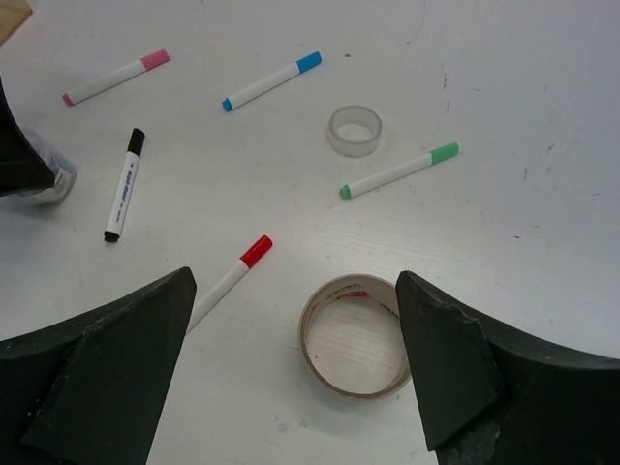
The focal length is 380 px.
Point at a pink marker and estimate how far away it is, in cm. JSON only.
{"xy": [115, 77], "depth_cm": 41.9}
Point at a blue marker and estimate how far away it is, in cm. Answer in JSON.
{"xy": [270, 81], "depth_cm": 40.6}
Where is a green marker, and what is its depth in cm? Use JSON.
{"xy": [399, 170], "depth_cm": 35.6}
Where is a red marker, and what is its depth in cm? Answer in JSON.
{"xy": [228, 280], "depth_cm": 31.6}
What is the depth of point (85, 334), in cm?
8.3
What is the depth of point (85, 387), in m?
0.08
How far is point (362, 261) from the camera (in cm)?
32.5
